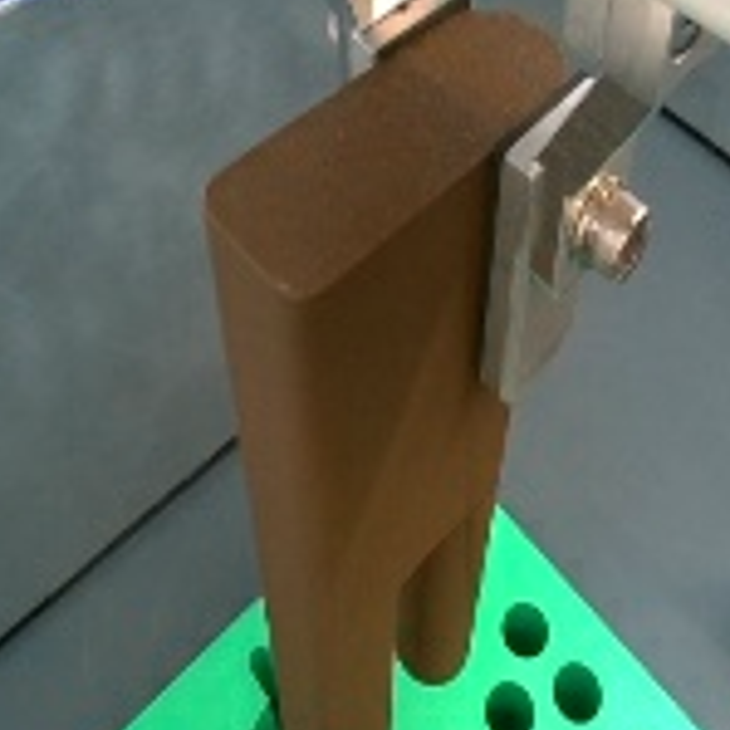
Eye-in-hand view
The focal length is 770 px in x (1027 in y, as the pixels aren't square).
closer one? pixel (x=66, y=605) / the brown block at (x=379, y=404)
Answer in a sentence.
Of pixel (x=66, y=605) and the brown block at (x=379, y=404), the shallower in depth is the brown block at (x=379, y=404).

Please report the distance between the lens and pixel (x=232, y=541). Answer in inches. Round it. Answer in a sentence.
The distance from the camera to pixel (x=232, y=541) is 17 in.

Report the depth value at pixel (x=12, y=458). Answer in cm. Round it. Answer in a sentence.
Pixel (x=12, y=458) has a depth from the camera of 41 cm.

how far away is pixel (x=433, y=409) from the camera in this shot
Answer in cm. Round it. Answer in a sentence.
The camera sees pixel (x=433, y=409) at a depth of 14 cm.

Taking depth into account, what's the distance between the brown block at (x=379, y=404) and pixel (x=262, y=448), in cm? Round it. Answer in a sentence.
distance from the brown block at (x=379, y=404) to pixel (x=262, y=448) is roughly 2 cm

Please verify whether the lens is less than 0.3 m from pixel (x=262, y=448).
yes

